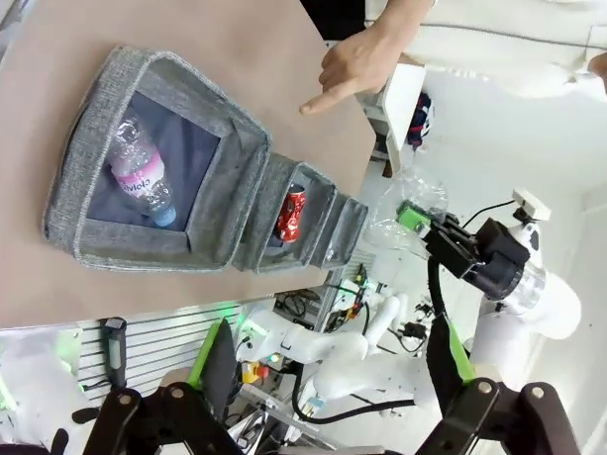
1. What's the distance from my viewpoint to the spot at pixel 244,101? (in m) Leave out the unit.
0.561
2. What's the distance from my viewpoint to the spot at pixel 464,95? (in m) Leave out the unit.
2.558
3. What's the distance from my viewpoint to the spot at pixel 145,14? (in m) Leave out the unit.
0.333
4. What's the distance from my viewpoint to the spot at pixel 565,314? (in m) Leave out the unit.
0.420
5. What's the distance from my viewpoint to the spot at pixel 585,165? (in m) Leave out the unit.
2.509
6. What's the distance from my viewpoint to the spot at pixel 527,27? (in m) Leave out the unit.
0.465
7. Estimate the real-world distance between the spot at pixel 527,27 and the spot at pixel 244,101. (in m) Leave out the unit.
0.512
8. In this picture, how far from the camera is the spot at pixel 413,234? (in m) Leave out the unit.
0.432
